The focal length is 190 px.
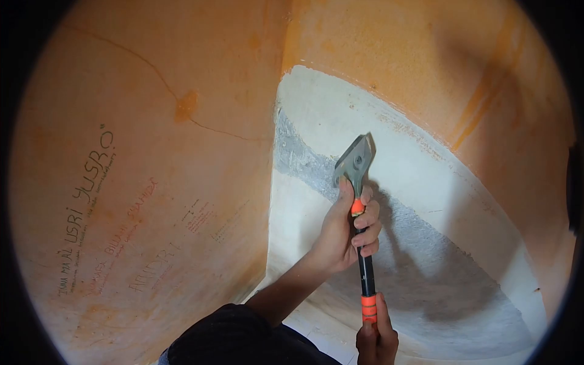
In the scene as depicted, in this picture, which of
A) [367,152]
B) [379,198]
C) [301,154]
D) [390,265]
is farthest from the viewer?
[390,265]

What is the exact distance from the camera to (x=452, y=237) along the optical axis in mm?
217

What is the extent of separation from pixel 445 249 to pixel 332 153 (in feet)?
0.890

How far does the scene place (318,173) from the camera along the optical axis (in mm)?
339

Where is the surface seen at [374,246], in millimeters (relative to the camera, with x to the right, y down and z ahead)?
(107, 82, 217)

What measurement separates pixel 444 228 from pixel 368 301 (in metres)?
0.167

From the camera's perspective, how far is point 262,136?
30.4 centimetres

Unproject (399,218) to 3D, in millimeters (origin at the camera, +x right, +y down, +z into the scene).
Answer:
(181, 60, 274)

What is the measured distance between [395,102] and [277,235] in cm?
63.6

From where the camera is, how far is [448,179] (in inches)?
6.96

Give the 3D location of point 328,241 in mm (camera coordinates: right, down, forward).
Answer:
(46, 75, 228)

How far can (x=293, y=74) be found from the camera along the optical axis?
0.231 m

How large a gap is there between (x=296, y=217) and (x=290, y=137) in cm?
27.4

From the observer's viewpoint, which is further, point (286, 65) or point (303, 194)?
point (303, 194)

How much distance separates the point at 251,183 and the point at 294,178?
89 millimetres

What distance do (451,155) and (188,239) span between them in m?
0.414

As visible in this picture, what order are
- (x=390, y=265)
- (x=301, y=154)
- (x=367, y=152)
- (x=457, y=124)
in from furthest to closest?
(x=390, y=265) > (x=301, y=154) > (x=367, y=152) > (x=457, y=124)

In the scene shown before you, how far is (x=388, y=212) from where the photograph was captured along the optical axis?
0.932ft

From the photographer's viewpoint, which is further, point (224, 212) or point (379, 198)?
point (224, 212)

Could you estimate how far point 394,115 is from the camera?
0.183 metres

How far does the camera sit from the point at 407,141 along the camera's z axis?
0.628 ft

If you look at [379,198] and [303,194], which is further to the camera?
[303,194]

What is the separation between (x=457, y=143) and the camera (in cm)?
14.6
